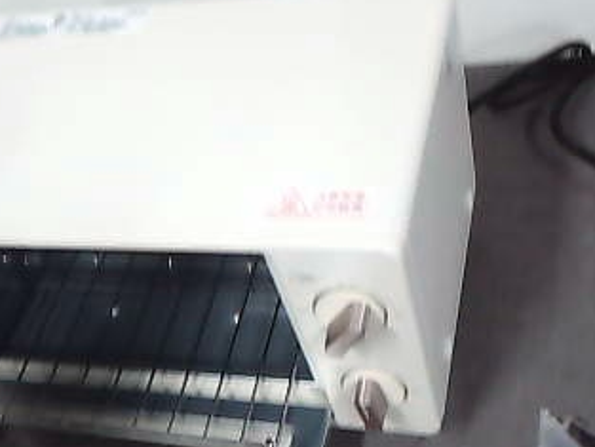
**What depth would a depth sensor at the camera report for the spot at pixel column 565, row 337 in millimetres?**
Its depth is about 563 mm.

**How far apart are the spot at pixel column 316, row 265 and the spot at pixel column 569, row 387 in real space, point to point in millimetres?**
About 229 mm.

**Does the spot at pixel column 489, row 432 or the spot at pixel column 316, row 265 sit farther from the camera?**
The spot at pixel column 489, row 432 is the more distant one.

**How far does the camera sit from the spot at pixel column 569, row 387 in millimetres?**
Depth: 540 mm.

**What is the distance between the camera and the spot at pixel column 132, row 312 in millimetres?**
That's 603 mm.

**What's the length of the vector from the spot at pixel column 132, row 312 to the spot at pixel column 206, row 284 in millimetres?**
Somewhere around 57 mm.

**The spot at pixel column 206, row 284 — depth in millimetres?**
It's roughly 605 mm from the lens.

